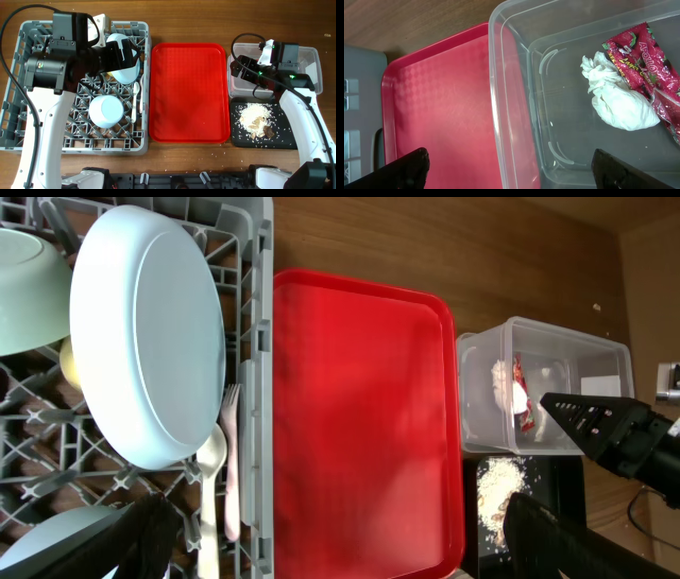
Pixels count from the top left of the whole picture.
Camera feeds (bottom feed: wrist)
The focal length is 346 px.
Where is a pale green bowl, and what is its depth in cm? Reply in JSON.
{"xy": [25, 275], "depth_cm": 21.7}
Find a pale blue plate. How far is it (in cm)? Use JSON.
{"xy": [149, 335], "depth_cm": 19.3}
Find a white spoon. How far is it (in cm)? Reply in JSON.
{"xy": [208, 475], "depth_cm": 33.2}
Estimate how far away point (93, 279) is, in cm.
16.9
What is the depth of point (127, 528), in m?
0.076
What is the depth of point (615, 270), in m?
0.780
